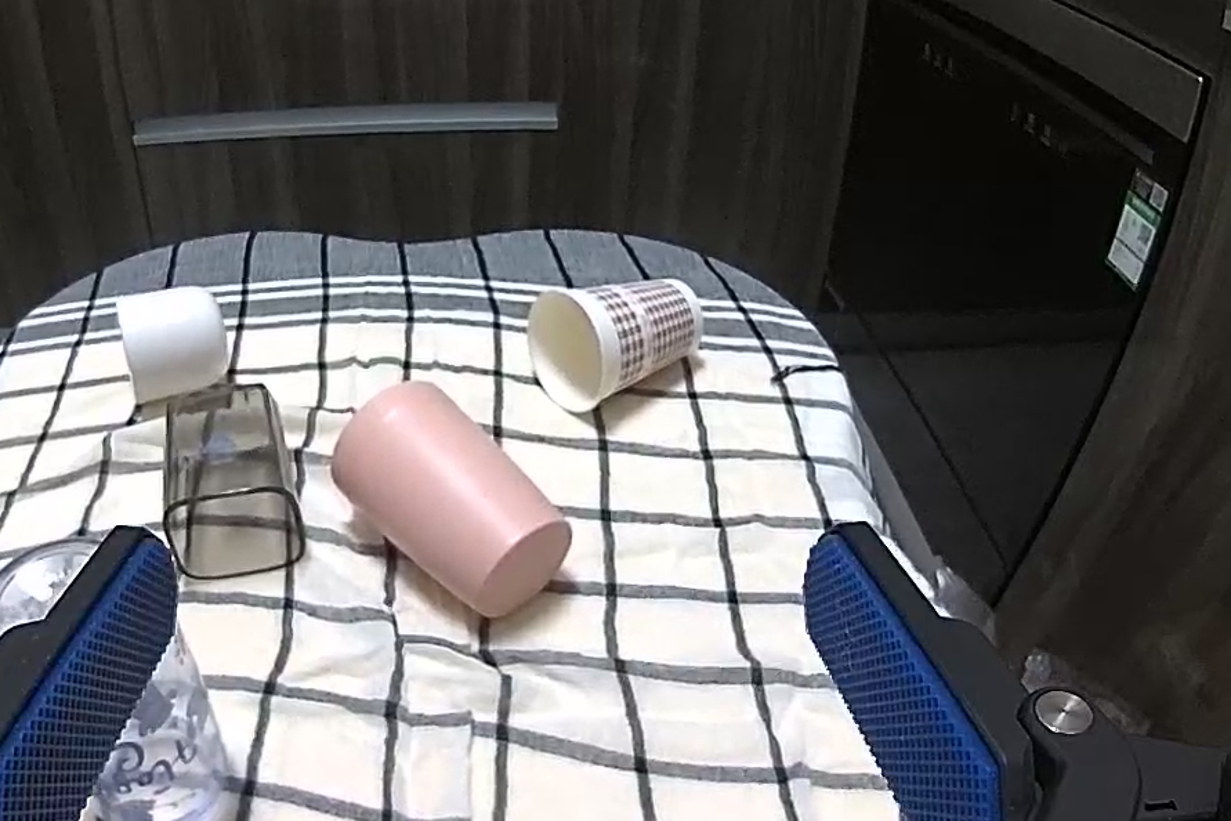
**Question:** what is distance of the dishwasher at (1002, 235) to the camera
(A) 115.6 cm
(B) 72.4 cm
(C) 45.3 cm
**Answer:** B

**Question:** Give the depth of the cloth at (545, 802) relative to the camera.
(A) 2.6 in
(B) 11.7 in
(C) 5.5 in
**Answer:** B

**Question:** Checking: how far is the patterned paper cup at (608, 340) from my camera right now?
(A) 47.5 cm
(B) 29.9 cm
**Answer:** A

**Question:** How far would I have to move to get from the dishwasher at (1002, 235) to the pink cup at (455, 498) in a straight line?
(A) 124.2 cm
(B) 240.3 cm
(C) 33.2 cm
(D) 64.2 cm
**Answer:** D

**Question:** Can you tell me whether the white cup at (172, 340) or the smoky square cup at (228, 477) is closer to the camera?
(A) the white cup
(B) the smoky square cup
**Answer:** B

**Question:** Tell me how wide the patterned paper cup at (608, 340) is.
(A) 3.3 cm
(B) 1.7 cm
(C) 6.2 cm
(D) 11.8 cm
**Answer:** C

